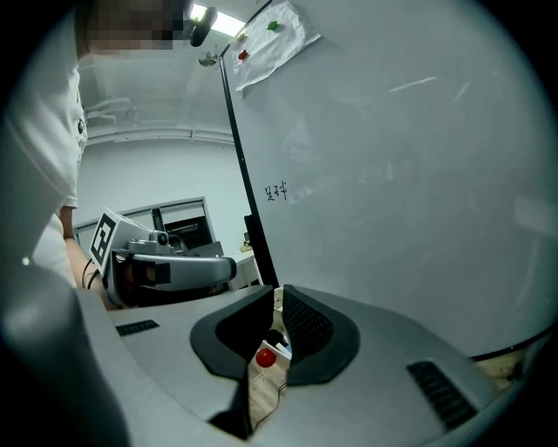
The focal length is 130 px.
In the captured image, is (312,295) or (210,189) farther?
(210,189)

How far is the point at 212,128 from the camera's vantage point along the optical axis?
1.76m

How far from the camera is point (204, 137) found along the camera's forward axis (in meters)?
1.81

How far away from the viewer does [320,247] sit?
0.18 metres

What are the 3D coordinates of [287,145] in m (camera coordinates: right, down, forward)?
(0.013, -0.116, 0.181)

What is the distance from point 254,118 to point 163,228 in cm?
221.5

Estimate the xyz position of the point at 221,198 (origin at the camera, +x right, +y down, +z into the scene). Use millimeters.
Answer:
(-1017, -426, 2205)

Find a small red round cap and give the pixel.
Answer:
(265, 356)

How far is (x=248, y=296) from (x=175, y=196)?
91.00 inches

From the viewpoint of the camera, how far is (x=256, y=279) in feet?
7.58

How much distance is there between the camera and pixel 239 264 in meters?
1.56

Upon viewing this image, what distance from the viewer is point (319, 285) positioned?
0.20 m

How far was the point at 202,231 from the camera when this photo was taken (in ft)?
6.67

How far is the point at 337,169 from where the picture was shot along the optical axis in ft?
0.47

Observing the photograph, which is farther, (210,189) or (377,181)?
(210,189)

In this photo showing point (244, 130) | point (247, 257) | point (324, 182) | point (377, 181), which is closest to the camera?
point (377, 181)

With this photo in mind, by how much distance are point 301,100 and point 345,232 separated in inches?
7.57

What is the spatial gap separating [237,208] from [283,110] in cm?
234.9
